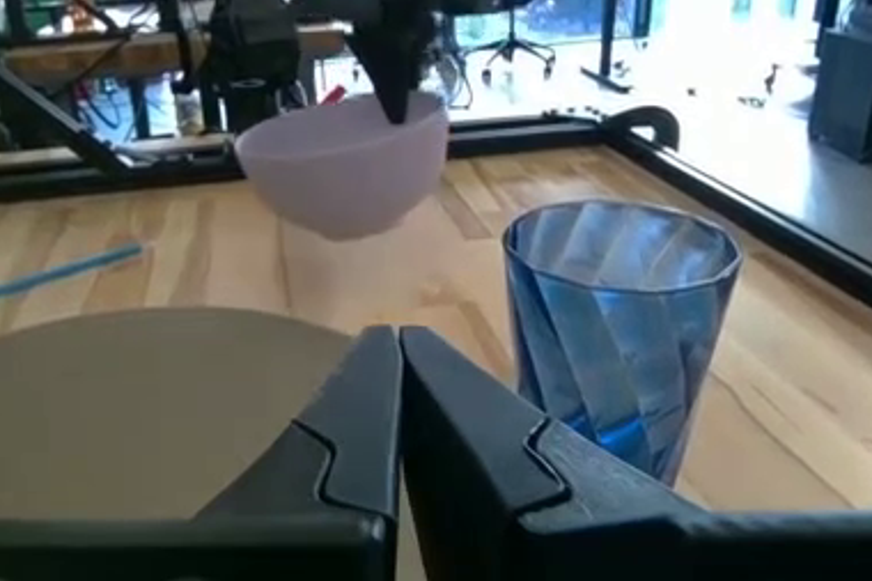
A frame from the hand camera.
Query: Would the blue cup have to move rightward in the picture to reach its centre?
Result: No
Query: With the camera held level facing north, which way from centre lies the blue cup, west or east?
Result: East
